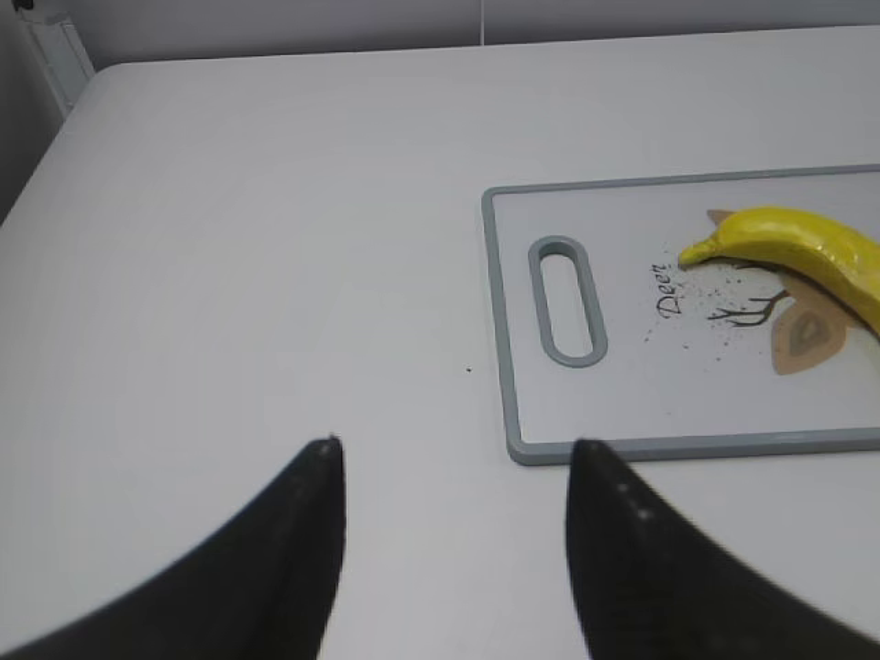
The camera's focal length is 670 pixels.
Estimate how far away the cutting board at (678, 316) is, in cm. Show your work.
Real size ≈ 21.5 cm
Endpoints: (496, 327), (843, 308)
Apparent size = sqrt((843 - 496)^2 + (327 - 308)^2) = 348 px
Depth = focal length * real size / apparent size = 670 * 21.5 / 348 = 41.4 cm
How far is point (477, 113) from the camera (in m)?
0.592
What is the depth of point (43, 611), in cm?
33.7
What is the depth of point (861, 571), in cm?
32.5
